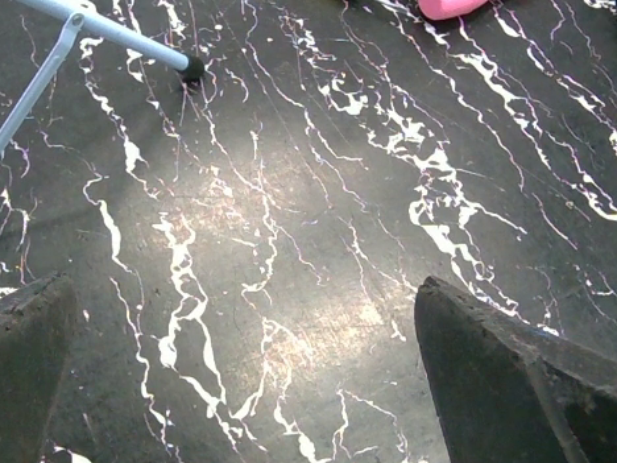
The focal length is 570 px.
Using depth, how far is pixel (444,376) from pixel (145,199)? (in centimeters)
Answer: 34.2 centimeters
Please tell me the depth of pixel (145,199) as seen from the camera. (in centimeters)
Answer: It's 43.0 centimeters away.
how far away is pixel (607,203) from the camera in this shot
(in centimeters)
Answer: Estimated at 47.8 centimeters.
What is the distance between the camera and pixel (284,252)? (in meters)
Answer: That's 0.426 meters.
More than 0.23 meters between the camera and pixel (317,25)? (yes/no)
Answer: Yes.
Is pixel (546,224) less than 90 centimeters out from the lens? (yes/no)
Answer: Yes.
